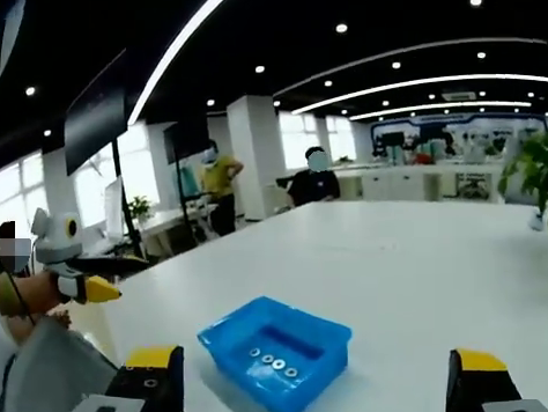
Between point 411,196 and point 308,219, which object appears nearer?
point 308,219

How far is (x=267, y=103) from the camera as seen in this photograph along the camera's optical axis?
4012 millimetres

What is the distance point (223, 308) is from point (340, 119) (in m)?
5.75

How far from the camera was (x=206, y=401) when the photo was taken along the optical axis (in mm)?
218

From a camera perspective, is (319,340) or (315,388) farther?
(319,340)

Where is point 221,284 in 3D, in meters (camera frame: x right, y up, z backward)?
(-0.130, -0.183, -0.556)

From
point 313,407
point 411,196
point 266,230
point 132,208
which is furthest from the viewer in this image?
point 132,208

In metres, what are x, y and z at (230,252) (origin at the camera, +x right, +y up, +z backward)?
(-0.146, -0.151, -0.790)

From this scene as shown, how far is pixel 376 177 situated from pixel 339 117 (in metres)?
3.40

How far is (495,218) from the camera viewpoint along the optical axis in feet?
1.80

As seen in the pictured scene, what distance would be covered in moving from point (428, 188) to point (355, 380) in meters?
2.69

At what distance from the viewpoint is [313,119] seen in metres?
5.60

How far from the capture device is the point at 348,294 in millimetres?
398

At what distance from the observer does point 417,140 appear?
4.49 metres

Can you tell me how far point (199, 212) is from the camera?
2.24 meters

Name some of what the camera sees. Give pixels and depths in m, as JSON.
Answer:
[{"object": "table", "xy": [427, 272], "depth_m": 0.391}]

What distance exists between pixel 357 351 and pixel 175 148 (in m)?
1.96

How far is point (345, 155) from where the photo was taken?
5523mm
